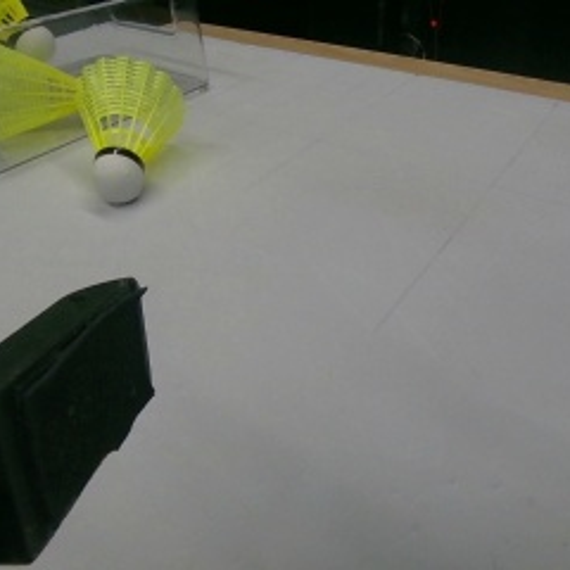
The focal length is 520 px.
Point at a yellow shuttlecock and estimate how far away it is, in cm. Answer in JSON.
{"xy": [129, 93], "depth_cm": 29.0}
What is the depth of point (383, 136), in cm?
34.2
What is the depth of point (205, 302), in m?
0.223
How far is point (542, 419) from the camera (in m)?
0.176
